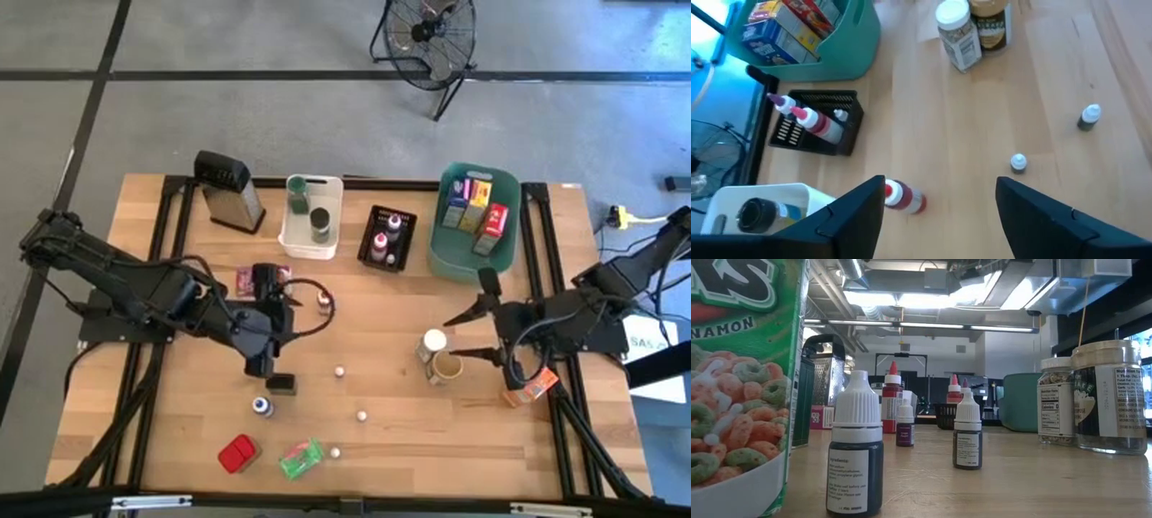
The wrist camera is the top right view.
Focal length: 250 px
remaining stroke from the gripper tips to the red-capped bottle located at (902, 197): 16 centimetres.
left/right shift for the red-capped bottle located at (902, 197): Left by 3 centimetres.
